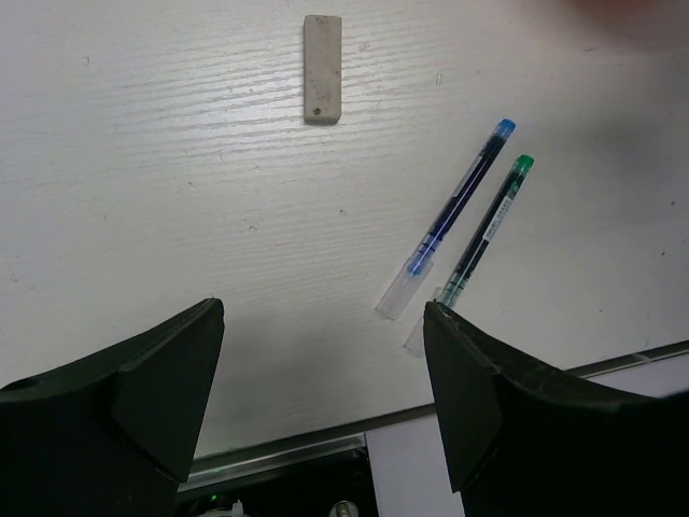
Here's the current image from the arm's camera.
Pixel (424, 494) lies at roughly 283 mm from the camera.
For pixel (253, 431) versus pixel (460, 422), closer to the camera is pixel (460, 422).
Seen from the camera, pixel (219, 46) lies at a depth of 233 mm.
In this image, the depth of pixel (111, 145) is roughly 231 mm.
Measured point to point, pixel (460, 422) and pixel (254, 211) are 177 mm apart.
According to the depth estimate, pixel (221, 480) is 260 mm from the camera.
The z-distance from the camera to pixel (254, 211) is 247 mm.
